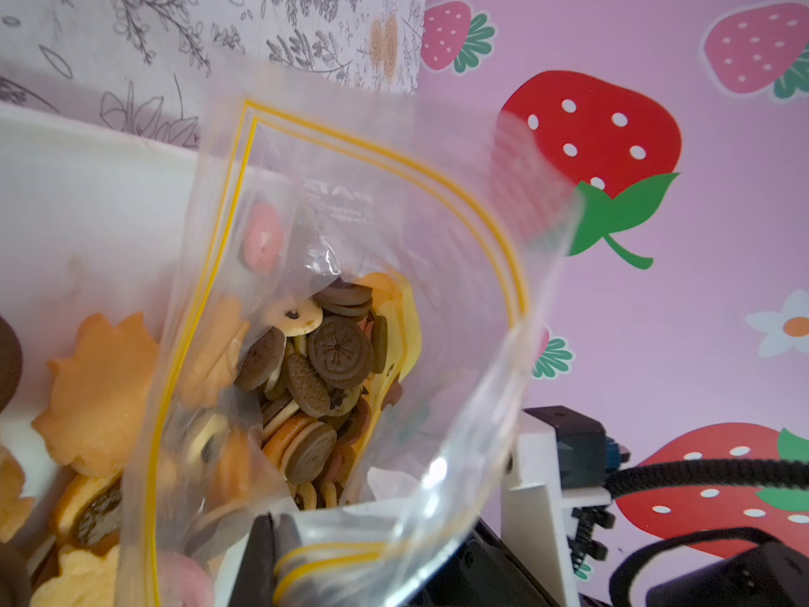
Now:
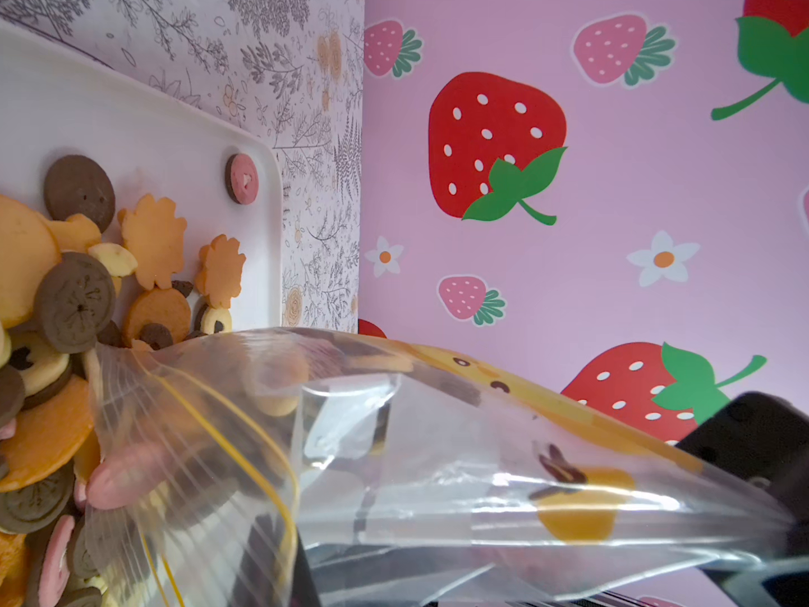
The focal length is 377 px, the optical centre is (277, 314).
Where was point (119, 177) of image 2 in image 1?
[35, 286]
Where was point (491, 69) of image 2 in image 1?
[585, 68]
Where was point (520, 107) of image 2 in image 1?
[619, 119]
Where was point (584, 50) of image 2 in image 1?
[720, 48]
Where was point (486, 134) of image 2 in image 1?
[569, 150]
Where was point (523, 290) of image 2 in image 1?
[597, 343]
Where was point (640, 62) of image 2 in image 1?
[800, 67]
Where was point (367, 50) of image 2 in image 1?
[425, 38]
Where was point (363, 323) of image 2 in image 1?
hidden
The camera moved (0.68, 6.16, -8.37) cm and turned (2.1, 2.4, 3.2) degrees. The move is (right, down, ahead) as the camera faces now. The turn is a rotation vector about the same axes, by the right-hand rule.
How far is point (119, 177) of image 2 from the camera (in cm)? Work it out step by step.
Match in image 1: (35, 286)
Lens distortion: small, but non-square pixels can throw off triangulation
Estimated depth ≈ 17.8 cm
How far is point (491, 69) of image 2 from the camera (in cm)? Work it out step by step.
Match in image 1: (585, 68)
Lens distortion: small, but non-square pixels can throw off triangulation
Estimated depth ≈ 50.5 cm
